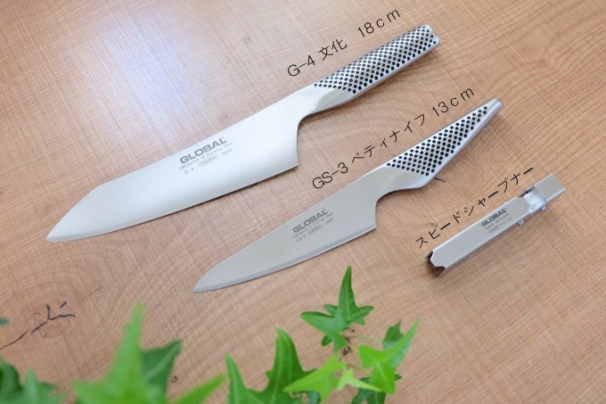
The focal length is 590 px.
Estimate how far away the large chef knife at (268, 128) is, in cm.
41.0
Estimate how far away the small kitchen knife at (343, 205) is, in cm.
39.5
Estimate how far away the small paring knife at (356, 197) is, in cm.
39.5
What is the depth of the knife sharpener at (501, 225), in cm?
38.4
